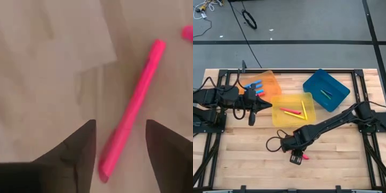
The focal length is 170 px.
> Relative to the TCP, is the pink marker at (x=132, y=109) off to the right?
Yes
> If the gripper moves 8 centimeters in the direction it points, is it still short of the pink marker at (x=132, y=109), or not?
No
